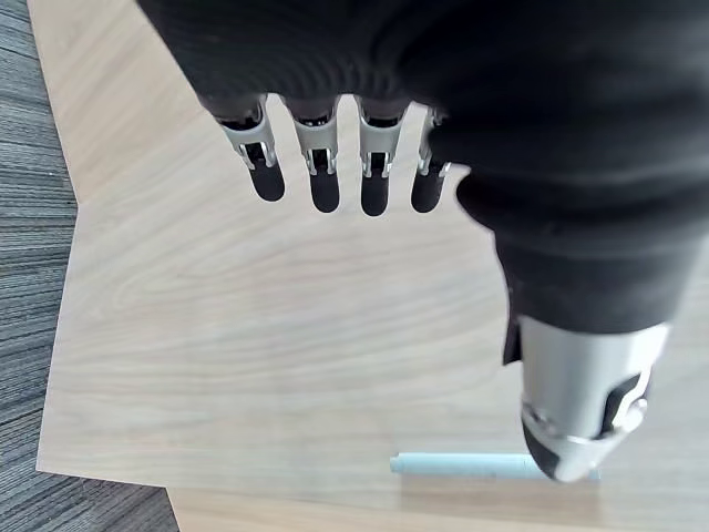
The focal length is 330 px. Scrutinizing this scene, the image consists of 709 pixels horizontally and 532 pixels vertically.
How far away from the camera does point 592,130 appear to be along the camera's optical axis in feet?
0.204

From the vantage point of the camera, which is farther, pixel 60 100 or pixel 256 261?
pixel 60 100

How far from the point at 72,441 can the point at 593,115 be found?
0.702 m

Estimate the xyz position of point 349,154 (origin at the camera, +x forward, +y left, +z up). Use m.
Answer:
(0.333, 0.015, 0.119)

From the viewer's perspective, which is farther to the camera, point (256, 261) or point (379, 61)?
point (256, 261)

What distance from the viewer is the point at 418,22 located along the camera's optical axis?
0.067m

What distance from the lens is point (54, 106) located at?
607 mm

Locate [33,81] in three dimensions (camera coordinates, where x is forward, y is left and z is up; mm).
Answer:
(607, 606, 352)

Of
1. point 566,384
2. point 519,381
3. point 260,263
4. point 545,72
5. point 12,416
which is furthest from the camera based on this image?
point 12,416

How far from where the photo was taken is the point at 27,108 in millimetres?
588

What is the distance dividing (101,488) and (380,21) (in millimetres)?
736

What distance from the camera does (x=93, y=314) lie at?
51.4 cm

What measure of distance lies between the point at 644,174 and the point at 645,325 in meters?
0.047

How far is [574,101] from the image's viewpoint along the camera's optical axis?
0.061m

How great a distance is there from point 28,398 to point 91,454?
4.94 inches

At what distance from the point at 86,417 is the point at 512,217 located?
2.105 feet

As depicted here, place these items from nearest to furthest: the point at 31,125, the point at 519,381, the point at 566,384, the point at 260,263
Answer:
the point at 566,384
the point at 519,381
the point at 260,263
the point at 31,125

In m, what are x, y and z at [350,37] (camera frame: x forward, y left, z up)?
(0.073, 0.003, 0.051)

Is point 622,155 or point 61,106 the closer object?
point 622,155

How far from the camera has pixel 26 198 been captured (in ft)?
1.812

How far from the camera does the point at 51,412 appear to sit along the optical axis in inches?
20.52

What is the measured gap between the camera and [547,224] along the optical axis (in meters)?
0.081
